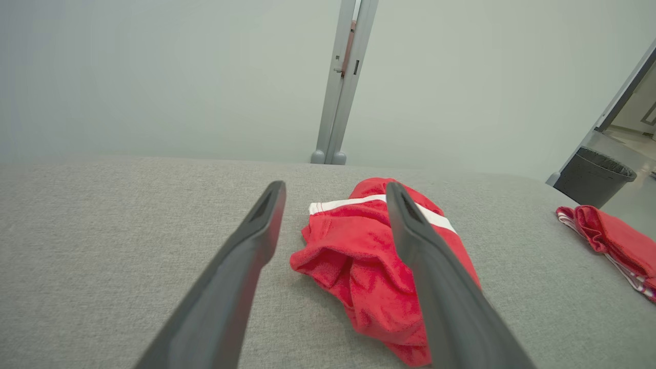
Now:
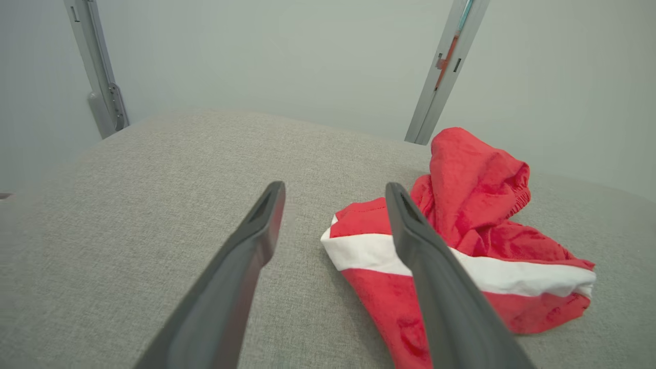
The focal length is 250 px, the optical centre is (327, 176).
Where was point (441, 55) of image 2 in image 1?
[338, 57]
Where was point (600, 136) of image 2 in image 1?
[491, 123]
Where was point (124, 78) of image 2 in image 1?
out of view
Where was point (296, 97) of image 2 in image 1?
[180, 117]
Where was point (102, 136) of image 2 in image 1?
out of view
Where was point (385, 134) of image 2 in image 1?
[295, 146]
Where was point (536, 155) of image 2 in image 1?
[440, 146]
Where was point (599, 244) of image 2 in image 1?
[510, 263]
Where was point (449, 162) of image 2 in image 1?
[344, 228]
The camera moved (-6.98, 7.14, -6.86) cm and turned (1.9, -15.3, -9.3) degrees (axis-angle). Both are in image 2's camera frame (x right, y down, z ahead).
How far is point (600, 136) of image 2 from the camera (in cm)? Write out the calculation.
Same point in image 1: (491, 123)
Lens distortion: too large to triangulate
Depth ≈ 68.6 cm
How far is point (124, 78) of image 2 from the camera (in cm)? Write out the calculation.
Same point in image 1: out of view, so can't triangulate
Depth ≈ 79.2 cm
